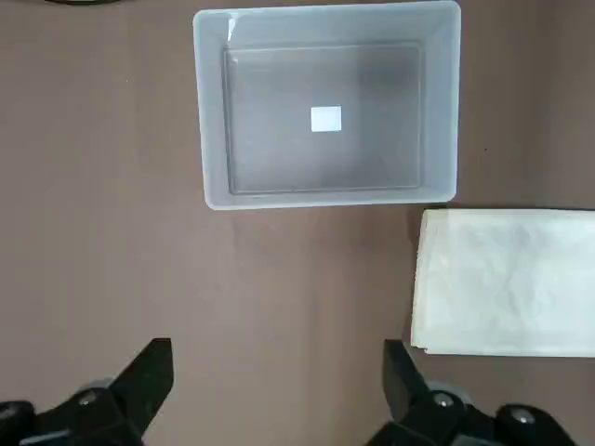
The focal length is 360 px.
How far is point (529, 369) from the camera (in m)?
0.607
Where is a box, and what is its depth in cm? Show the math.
Position in the image: (212, 122)
Endpoints: (199, 111), (458, 100)
Size in pixels = sqrt((458 - 199)**2 + (111 - 100)**2) = 259 px
Physical size ~ 32.6 cm
Depth = focal length * physical size / size in pixels = 360 * 32.6 / 259 = 45.3 cm
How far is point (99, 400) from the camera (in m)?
0.096
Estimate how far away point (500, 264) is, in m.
0.572
